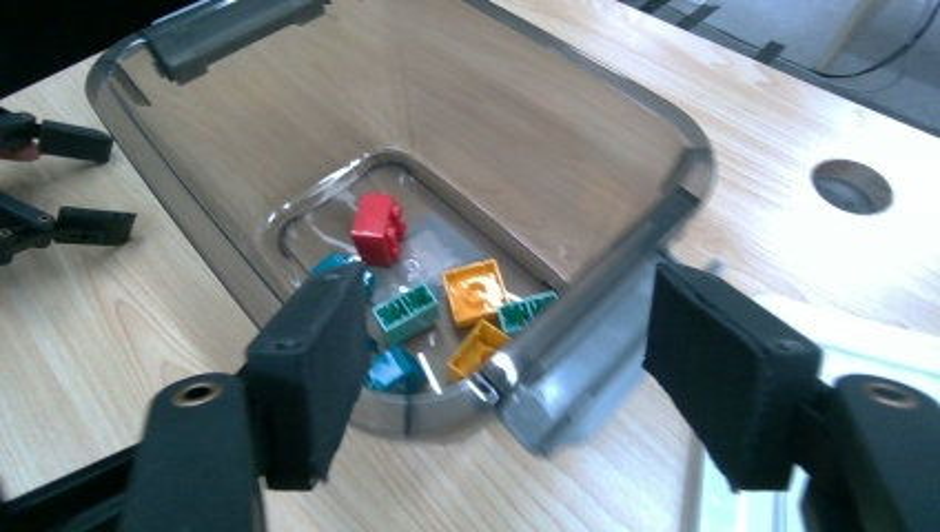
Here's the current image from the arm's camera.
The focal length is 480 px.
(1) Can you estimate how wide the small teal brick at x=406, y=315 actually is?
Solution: 2.2 cm
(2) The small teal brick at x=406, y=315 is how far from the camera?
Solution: 26.1 cm
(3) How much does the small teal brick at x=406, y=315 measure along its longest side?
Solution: 3.3 cm
